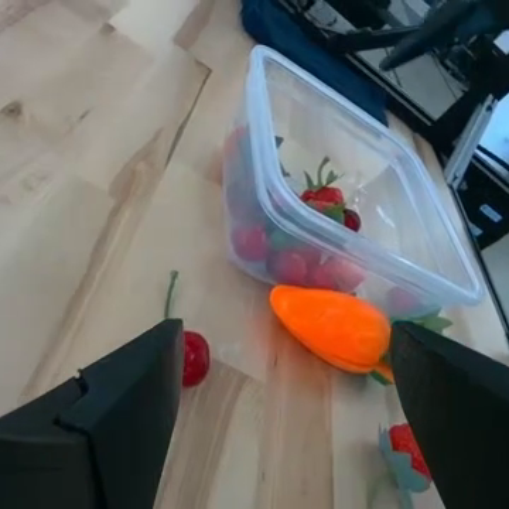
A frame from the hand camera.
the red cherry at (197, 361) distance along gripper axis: 0.052 metres
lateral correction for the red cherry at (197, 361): left
